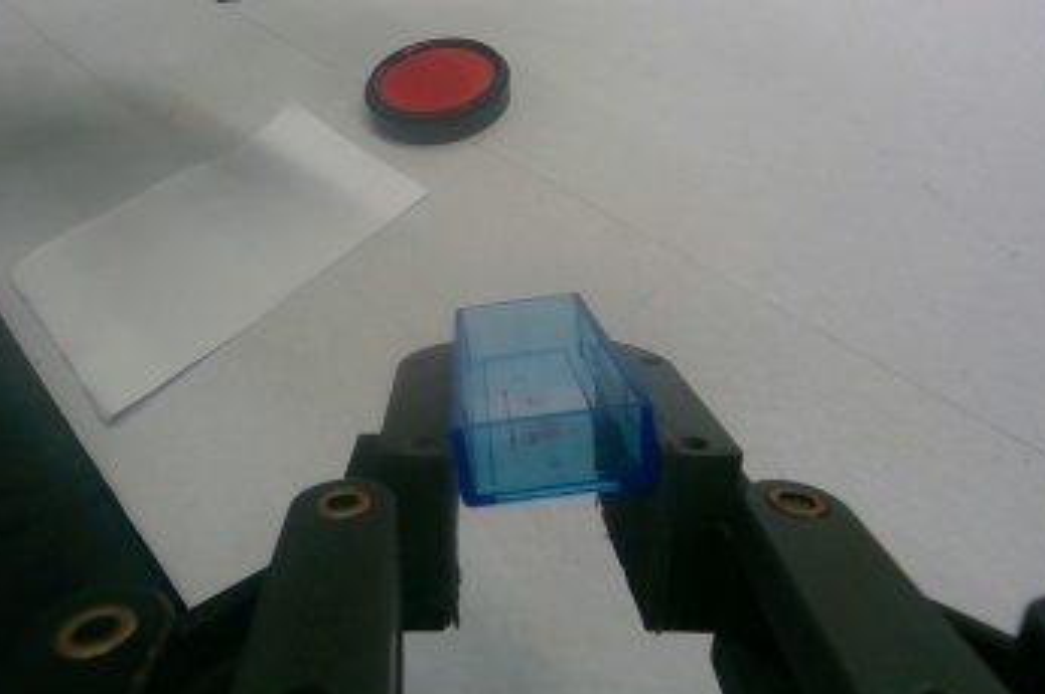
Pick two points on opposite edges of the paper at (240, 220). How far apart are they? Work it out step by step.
Actual size: about 14.9 cm
Endpoints: (59, 345), (351, 145)
Apparent size = sqrt((351 - 59)^2 + (345 - 145)^2) = 354 px
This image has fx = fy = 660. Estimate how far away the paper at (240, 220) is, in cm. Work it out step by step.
Depth = focal length * actual size / apparent size = 660 * 14.9 / 354 = 27.8 cm
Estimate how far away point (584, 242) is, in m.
0.251
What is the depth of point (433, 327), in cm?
23.7
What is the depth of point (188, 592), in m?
0.191
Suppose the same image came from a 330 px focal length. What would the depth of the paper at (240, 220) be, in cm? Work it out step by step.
Depth = focal length * actual size / apparent size = 330 * 14.9 / 354 = 13.9 cm
